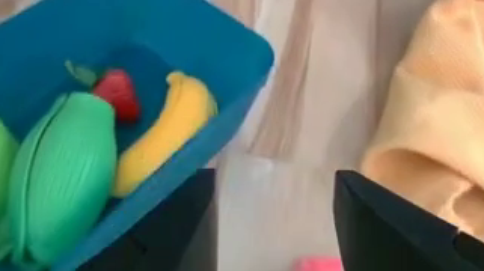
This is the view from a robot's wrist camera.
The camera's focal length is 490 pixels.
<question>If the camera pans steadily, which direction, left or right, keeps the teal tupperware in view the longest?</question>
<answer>Left</answer>
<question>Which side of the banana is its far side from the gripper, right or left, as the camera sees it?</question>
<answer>Left</answer>
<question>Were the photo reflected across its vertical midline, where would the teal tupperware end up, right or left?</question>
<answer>Right</answer>
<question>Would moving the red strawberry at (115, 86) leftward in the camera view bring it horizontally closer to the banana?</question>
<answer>No</answer>
